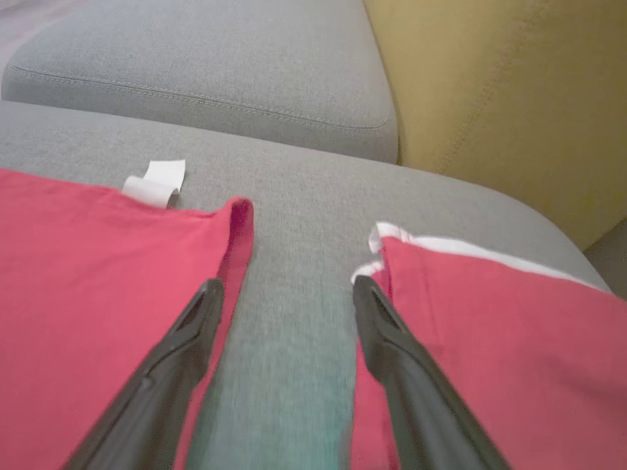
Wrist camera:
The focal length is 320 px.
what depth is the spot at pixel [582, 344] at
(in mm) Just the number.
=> 131
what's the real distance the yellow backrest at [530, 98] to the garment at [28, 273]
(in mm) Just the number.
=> 438
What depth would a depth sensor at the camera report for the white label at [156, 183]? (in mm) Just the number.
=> 195
